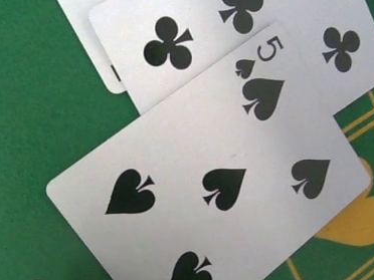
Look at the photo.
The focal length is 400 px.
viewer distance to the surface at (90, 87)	11 centimetres
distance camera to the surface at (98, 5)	10 centimetres
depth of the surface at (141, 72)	11 centimetres
